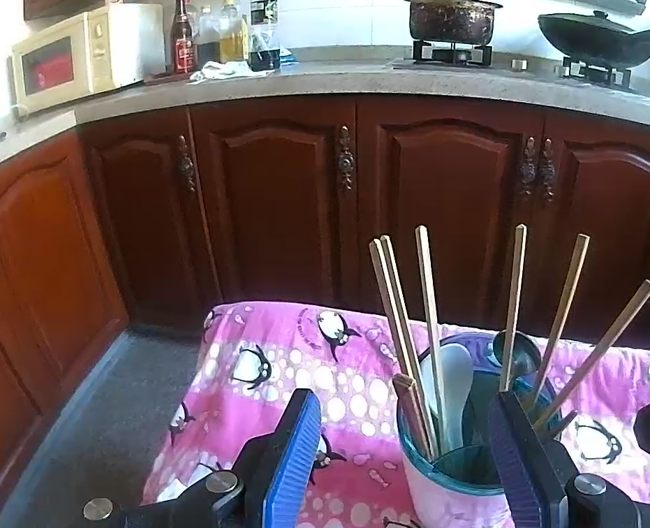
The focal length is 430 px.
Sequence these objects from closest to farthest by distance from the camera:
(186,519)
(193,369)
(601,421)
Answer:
(186,519)
(601,421)
(193,369)

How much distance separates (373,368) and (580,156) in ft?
2.30

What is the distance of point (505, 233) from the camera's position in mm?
937

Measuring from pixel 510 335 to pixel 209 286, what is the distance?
103.8 cm

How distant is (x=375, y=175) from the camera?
3.094 feet

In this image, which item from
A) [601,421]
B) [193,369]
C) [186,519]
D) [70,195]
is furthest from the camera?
[193,369]

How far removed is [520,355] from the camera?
0.938 feet

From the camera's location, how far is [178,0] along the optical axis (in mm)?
1085

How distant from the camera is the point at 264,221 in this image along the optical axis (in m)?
1.07

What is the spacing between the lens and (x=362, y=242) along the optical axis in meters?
1.04

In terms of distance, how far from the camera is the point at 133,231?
46.09 inches

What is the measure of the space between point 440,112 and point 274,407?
0.68m

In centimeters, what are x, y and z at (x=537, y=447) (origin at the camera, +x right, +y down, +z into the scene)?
(4.7, 4.2, 8.3)

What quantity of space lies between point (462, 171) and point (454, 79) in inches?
8.19

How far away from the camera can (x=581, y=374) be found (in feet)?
0.80

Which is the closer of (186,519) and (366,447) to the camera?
(186,519)

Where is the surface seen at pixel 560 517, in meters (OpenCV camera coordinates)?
(0.044, 0.049, 0.064)

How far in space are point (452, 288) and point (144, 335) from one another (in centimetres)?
103.2

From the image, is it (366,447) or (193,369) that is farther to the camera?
(193,369)

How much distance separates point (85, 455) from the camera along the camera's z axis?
3.173 ft

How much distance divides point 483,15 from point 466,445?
38.40 inches

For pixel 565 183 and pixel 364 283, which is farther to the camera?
pixel 364 283

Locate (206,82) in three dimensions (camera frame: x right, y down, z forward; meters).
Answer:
(-0.287, -0.418, 0.915)
